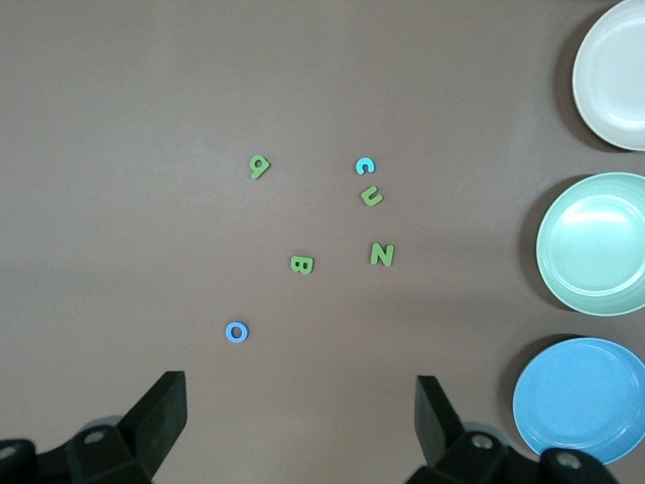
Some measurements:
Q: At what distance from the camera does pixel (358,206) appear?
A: 56.6 centimeters
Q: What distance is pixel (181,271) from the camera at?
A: 58.9 centimeters
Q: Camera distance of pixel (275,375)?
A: 60.0 centimeters
